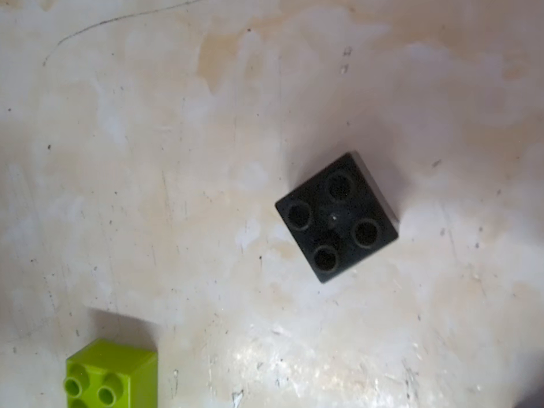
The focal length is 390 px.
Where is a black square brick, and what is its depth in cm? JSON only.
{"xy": [338, 218], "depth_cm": 13.1}
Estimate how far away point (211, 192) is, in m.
0.160
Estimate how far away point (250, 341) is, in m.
0.168
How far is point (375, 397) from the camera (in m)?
0.161
